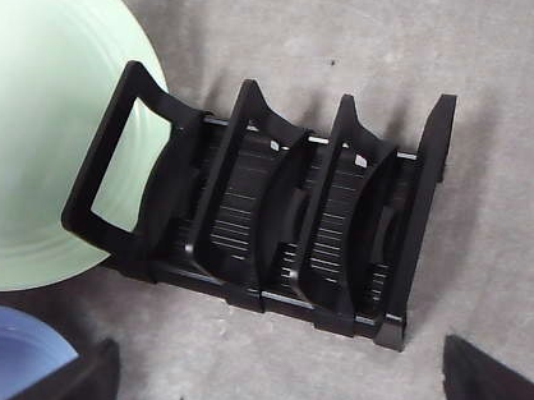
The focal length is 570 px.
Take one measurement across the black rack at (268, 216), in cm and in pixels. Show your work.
True size ≈ 17.8 cm
Opposite edges: (91, 143), (425, 222)
Size in the image = sqrt((425 - 91)^2 + (222 - 143)^2) = 343 px
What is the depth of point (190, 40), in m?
0.423
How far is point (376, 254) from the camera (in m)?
0.327
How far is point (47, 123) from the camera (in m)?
0.348
